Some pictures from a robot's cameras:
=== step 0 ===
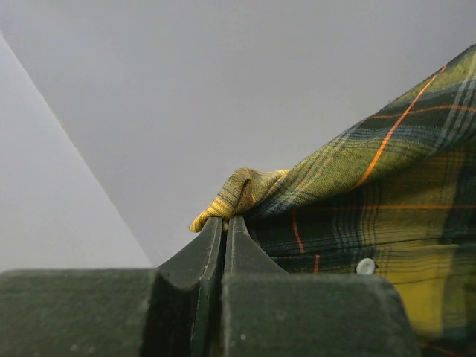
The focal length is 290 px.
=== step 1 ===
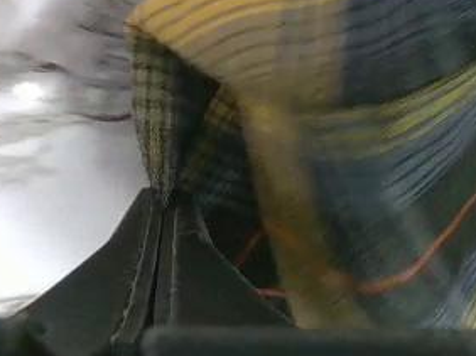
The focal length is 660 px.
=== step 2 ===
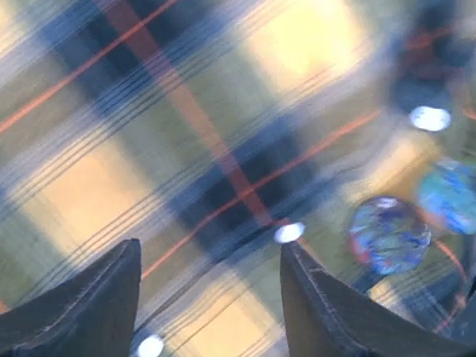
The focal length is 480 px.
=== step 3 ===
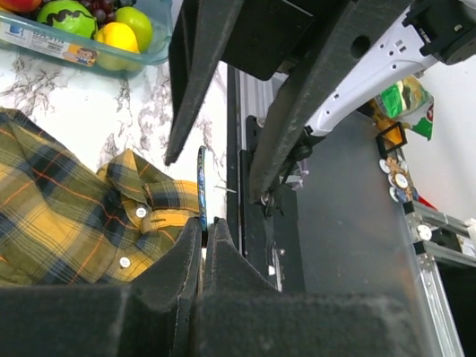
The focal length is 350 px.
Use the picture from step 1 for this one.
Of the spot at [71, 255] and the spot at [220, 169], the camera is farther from the spot at [71, 255].
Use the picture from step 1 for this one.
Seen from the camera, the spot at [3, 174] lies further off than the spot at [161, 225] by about 49 mm.
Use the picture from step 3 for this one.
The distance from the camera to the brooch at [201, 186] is 132 mm.
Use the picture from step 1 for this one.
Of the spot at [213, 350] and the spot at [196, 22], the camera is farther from the spot at [196, 22].
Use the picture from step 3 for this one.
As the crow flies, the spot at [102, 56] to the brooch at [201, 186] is 467 mm.
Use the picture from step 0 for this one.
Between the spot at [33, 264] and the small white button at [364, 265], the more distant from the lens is the spot at [33, 264].
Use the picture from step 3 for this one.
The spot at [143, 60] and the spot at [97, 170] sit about 194 mm from each other.
